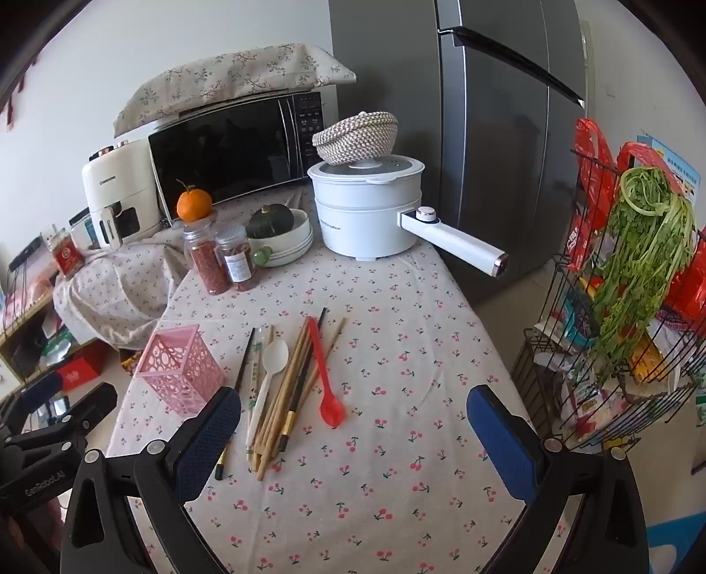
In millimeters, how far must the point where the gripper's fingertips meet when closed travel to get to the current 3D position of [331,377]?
226

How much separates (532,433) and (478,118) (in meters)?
0.61

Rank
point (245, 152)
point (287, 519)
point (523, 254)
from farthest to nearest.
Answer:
point (523, 254)
point (245, 152)
point (287, 519)

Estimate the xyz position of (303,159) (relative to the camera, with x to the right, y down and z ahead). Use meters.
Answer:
(-0.135, -0.394, 0.623)

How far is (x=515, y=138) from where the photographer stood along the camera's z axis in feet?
1.67

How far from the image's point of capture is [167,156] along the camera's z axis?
44.7cm

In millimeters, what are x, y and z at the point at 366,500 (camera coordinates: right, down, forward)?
(11, 189, 223)

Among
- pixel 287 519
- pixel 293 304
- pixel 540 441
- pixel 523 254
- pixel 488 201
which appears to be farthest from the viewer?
pixel 523 254

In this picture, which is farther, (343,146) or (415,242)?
(415,242)

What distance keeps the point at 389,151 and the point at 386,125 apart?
5.6cm

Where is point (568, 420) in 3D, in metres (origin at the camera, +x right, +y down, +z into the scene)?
(0.332, 0.170, 0.299)

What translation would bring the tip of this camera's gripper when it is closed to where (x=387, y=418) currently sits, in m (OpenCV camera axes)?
(0.037, 0.088, 0.168)

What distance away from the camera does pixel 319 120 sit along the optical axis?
1.879ft

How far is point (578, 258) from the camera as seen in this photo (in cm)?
29.9

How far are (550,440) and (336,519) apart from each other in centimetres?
23.2

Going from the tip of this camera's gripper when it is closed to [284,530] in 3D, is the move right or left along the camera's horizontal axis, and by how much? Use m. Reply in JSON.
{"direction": "left", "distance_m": 0.072}

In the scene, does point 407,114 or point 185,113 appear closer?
point 185,113

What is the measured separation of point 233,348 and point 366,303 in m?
0.23

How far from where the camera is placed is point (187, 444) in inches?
2.62

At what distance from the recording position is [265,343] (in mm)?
398

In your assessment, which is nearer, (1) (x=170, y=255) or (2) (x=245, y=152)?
(2) (x=245, y=152)

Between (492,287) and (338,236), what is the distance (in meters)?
0.60

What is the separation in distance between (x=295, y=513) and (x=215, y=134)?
2.386ft

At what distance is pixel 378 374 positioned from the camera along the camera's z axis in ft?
1.14

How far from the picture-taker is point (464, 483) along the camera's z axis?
0.723ft

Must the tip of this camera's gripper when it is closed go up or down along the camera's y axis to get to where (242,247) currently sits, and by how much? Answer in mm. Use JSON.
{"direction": "up", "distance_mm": 153}

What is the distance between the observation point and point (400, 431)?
28.2cm
